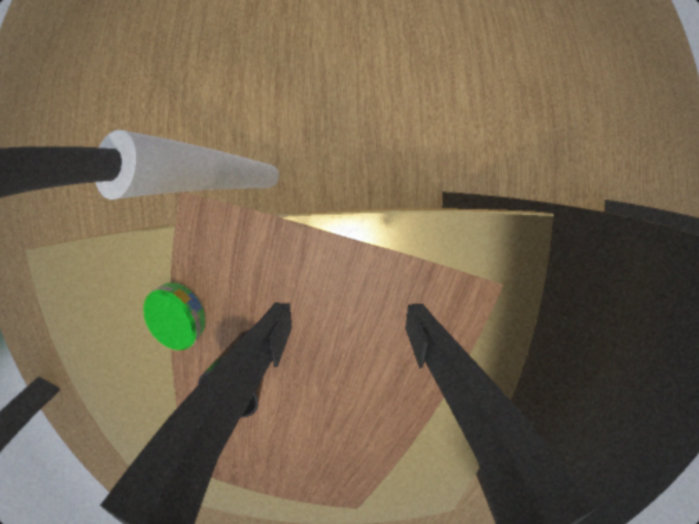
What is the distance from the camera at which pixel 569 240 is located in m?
0.36

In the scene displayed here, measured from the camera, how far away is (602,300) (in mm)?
281

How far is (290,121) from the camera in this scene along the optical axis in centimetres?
91.8

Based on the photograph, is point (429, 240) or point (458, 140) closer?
point (429, 240)

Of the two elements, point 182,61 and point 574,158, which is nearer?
point 182,61

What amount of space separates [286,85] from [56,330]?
3.533 ft

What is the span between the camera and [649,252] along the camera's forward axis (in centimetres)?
19.0

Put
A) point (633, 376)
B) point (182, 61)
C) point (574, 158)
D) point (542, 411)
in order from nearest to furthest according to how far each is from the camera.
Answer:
1. point (633, 376)
2. point (542, 411)
3. point (182, 61)
4. point (574, 158)

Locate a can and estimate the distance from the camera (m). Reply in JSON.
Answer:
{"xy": [174, 316], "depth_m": 0.270}

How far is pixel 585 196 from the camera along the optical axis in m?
1.00

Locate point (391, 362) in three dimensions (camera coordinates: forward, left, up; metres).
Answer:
(0.330, -0.055, -0.130)

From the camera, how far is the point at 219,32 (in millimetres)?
781

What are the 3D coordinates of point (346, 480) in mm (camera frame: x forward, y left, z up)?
(413, 7, -432)

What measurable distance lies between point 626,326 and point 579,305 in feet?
0.36

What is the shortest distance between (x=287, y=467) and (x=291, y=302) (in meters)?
0.36

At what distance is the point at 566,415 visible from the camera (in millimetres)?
322

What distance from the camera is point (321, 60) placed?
85.0 cm

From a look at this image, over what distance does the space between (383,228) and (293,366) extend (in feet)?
0.69
